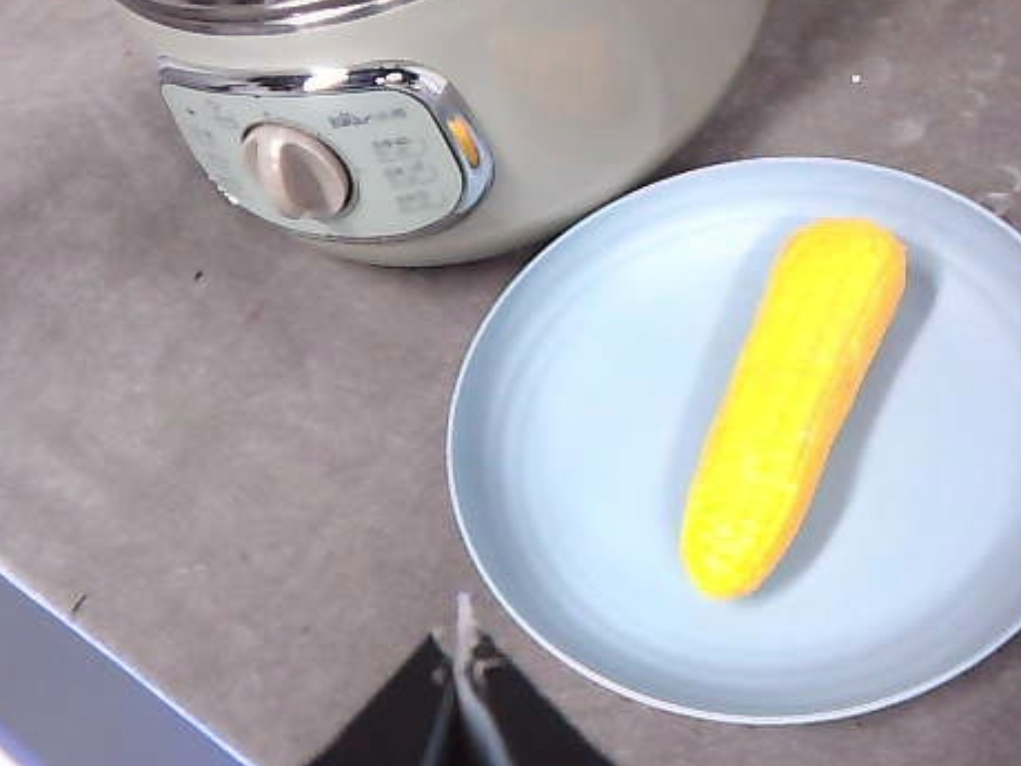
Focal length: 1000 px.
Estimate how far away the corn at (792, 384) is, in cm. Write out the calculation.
Real size ~ 13.0 cm
Edges: (705, 591), (863, 221)
Apparent size = sqrt((863 - 705)**2 + (591 - 221)**2) = 402 px
Depth = focal length * real size / apparent size = 1000 * 13.0 / 402 = 32.3 cm
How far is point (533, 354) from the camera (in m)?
0.371
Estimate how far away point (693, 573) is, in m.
0.302
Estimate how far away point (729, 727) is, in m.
0.301
